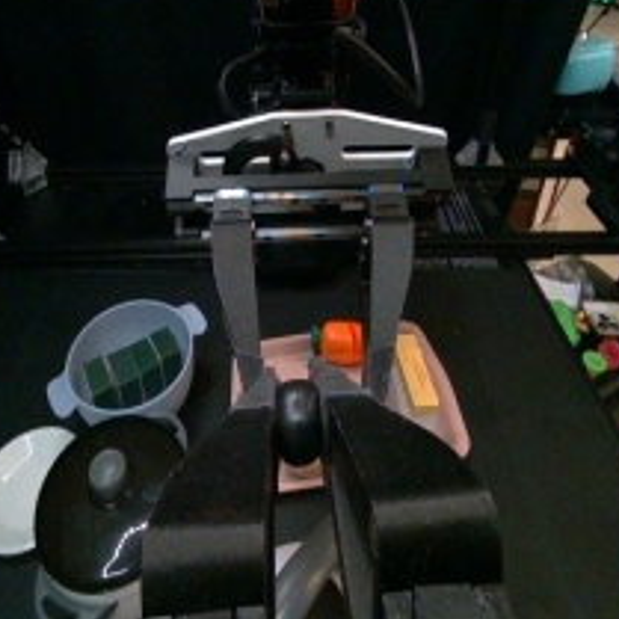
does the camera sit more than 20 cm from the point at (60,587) yes
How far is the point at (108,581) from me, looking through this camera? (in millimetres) 292 mm
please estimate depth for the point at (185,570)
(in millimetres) 68 mm
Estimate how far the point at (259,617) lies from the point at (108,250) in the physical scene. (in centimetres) 59.9 cm
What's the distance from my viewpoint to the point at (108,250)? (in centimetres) 60.1 cm
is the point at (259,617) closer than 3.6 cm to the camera no
